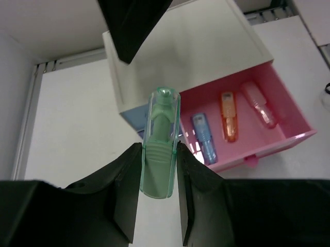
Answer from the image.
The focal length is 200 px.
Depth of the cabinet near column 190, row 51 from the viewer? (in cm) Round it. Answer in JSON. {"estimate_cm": 31}
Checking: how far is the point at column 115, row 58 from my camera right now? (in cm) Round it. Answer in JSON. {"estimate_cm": 33}
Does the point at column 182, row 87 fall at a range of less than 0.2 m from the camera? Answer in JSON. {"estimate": false}
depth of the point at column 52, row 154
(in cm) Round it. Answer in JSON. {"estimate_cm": 46}
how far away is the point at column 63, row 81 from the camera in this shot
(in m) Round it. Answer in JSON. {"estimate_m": 0.55}
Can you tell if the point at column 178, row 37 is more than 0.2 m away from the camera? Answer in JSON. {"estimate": true}
